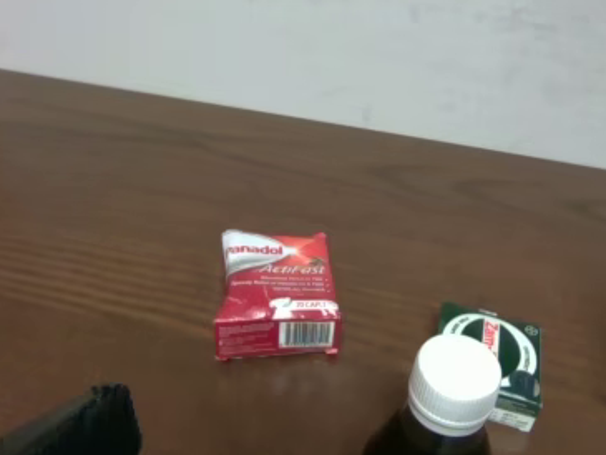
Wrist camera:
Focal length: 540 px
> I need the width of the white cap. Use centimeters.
About 2.8 cm, judging by the image.
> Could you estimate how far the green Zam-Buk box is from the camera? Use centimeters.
Its depth is about 31.8 cm.
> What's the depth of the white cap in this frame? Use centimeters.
17.5 cm from the camera.
